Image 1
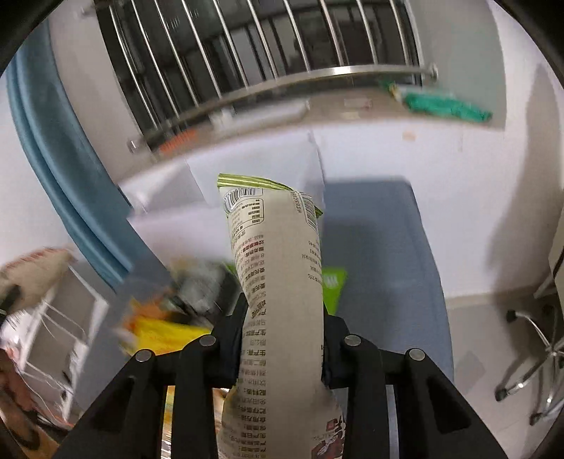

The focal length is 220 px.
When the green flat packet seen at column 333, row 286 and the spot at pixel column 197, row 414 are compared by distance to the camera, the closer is the spot at pixel column 197, row 414.
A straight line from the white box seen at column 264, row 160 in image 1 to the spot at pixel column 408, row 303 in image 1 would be 0.340 metres long.
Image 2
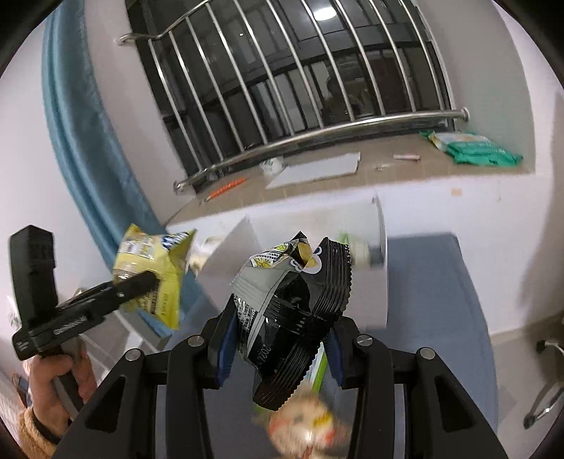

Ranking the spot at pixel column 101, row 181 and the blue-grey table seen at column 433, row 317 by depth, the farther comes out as the spot at pixel column 101, row 181.
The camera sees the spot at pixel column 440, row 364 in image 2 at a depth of 0.051 metres.
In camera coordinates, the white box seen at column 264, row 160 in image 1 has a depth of 0.393 metres.
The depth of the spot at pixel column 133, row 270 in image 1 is 0.402 metres.
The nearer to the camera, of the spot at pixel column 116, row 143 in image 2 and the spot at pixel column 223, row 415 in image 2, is the spot at pixel column 223, row 415 in image 2.
